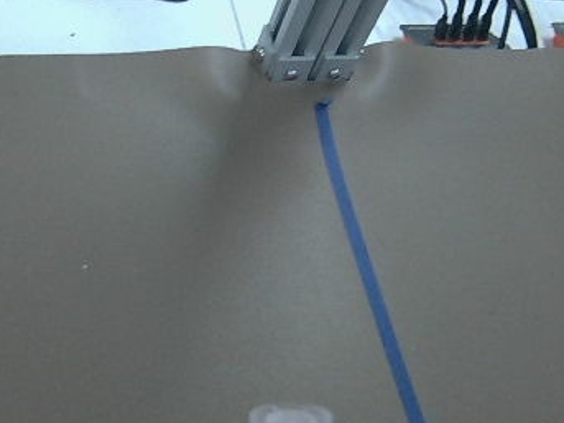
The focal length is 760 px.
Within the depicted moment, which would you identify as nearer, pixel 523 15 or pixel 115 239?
pixel 115 239

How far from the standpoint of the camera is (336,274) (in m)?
0.470

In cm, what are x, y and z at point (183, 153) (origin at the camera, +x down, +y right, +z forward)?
(-3.7, -6.3, 48.3)

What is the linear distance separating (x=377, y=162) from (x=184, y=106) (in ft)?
0.444

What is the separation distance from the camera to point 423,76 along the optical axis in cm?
58.0

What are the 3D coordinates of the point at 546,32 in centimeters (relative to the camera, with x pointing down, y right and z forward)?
(-18.3, 26.9, 79.8)

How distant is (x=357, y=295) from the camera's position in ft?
1.531

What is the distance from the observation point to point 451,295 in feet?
1.594

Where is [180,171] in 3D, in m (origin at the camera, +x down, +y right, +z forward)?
(-0.025, -0.064, 0.475)

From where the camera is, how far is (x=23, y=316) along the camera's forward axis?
0.401m

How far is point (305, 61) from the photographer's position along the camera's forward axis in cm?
51.8

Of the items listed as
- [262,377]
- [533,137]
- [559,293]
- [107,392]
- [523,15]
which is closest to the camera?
[107,392]

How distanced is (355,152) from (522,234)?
0.412 ft

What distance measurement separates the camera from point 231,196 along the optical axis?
47.7 centimetres

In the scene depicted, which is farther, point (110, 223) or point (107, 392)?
point (110, 223)

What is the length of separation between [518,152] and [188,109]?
0.244 meters

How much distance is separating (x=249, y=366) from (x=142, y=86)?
0.200 meters

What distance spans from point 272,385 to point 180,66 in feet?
0.741

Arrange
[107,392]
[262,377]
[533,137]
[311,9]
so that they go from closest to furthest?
[107,392] → [262,377] → [311,9] → [533,137]

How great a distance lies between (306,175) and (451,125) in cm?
12.8

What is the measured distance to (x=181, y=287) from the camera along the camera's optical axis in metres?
0.436

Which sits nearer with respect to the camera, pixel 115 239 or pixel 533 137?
pixel 115 239

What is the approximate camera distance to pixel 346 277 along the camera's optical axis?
47.1 cm
